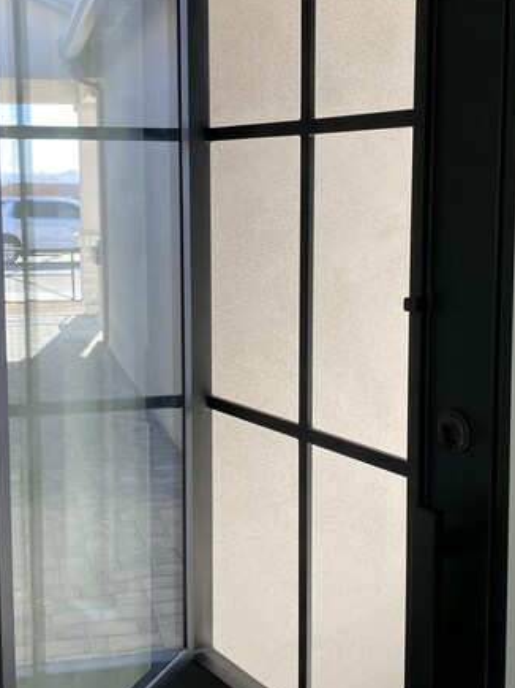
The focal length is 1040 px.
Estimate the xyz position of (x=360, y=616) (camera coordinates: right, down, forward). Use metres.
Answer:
(0.19, 0.49, 1.88)

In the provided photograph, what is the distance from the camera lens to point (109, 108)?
5.50ft

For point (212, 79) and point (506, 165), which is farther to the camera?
point (212, 79)

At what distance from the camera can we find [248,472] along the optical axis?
1.78m

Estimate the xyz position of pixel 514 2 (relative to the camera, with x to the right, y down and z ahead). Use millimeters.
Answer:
(286, -381, 1156)

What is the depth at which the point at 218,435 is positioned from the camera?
73.2 inches

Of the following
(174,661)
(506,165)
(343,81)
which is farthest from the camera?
(174,661)

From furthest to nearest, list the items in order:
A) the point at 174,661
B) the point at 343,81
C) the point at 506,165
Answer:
the point at 174,661 > the point at 343,81 > the point at 506,165

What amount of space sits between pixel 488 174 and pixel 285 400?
0.59 metres

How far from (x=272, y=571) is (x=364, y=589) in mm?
219

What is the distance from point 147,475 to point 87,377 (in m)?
0.23

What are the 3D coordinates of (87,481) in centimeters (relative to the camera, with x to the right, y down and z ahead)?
(-28, 23, 172)

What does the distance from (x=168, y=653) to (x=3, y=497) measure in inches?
24.3

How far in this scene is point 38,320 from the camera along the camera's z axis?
5.15 ft

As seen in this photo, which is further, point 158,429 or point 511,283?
point 158,429

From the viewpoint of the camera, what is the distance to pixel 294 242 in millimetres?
1634

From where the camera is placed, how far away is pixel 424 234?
1292 millimetres

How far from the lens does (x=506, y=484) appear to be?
1.23 metres

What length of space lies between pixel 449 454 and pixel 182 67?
0.83 meters

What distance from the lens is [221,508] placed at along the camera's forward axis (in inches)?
73.6

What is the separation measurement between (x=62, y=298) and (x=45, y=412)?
0.18m

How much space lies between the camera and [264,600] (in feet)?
5.83

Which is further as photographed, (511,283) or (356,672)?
(356,672)
